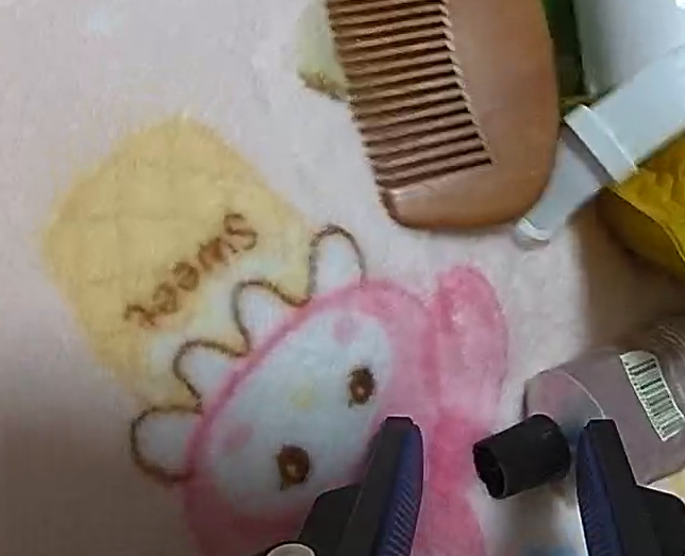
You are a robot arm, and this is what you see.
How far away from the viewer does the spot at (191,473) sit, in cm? 10.0
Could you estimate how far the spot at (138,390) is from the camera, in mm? 100
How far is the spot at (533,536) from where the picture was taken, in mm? 120
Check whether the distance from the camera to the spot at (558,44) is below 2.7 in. Nope.
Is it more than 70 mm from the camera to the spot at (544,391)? Yep.
